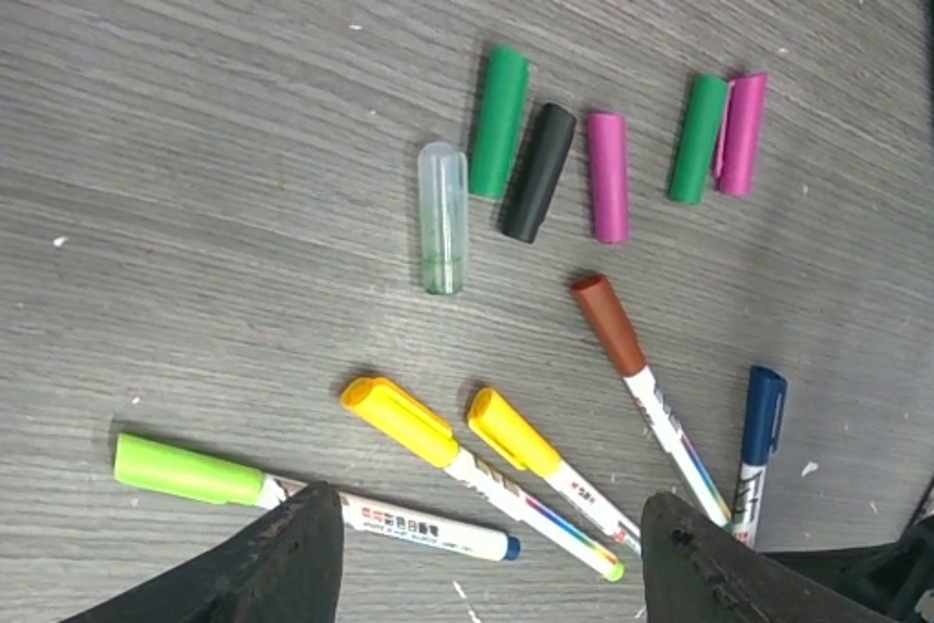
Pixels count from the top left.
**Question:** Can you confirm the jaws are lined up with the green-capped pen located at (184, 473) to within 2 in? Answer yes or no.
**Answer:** No.

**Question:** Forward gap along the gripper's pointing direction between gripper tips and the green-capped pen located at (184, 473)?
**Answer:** 1.7 in.

